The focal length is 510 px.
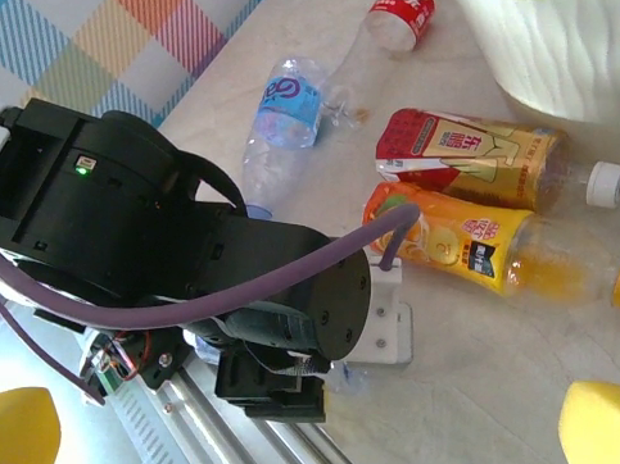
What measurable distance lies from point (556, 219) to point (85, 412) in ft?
1.719

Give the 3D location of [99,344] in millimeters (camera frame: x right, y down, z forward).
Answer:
(-252, 134, 600)

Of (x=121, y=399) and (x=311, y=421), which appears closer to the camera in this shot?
(x=311, y=421)

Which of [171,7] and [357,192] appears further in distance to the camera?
[171,7]

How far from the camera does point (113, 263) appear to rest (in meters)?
0.202

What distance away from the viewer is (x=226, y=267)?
0.217 meters

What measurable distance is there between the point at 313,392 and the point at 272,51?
1.707 feet

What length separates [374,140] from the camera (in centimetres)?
52.4

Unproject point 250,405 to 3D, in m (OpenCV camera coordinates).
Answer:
(-0.042, 0.122, 0.355)

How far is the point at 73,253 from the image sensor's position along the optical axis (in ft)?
0.627

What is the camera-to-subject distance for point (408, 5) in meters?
0.518

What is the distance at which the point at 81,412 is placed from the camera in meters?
0.572

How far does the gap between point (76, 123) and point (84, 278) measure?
2.61 inches

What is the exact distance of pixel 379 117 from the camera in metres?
0.535

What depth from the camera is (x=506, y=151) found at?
14.28 inches

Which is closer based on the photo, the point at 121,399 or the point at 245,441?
the point at 245,441

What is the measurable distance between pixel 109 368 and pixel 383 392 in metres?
0.337

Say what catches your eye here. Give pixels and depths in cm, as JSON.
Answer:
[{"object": "orange bottle", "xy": [485, 245], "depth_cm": 34.4}, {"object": "red-label bottle", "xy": [473, 157], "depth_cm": 37.6}]
